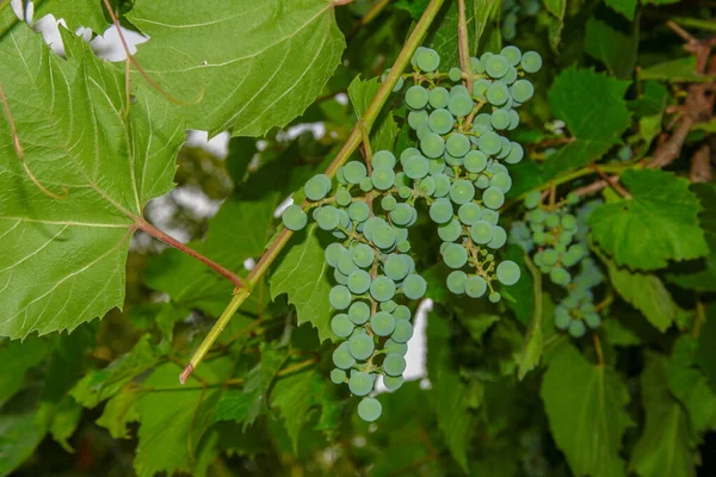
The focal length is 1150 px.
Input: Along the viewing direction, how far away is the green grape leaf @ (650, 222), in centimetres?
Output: 70.6cm
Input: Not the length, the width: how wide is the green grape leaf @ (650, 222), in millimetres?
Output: 65mm
